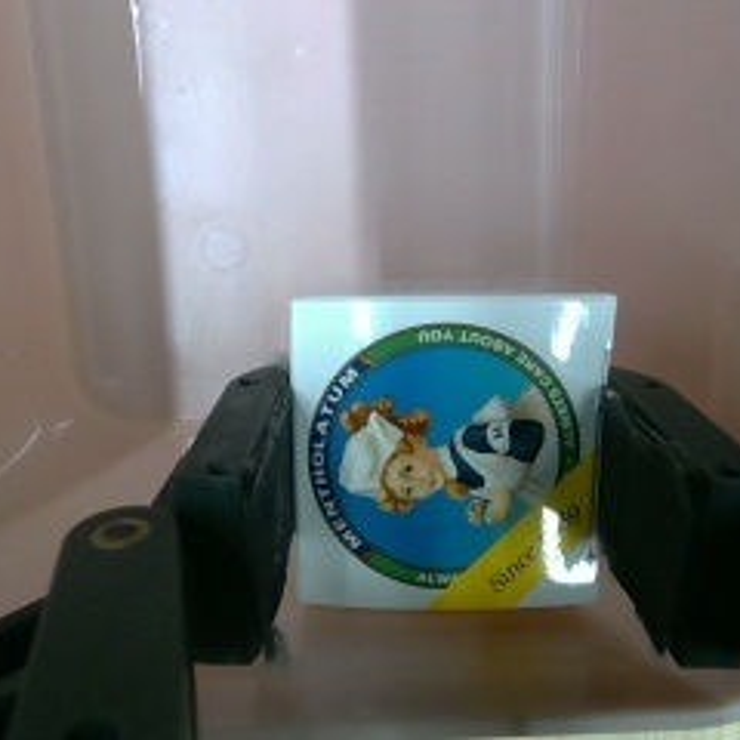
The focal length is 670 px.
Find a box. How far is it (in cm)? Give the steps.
Location: (448, 383)
Endpoints: (453, 297), (453, 608)
Apparent size = 608 - 297 = 311 px
Actual size ≈ 4.5 cm
Depth = focal length × actual size / apparent size = 670 × 4.5 / 311 = 9.7 cm
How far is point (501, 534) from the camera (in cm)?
9.6
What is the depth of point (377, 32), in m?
0.182
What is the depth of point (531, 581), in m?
0.097
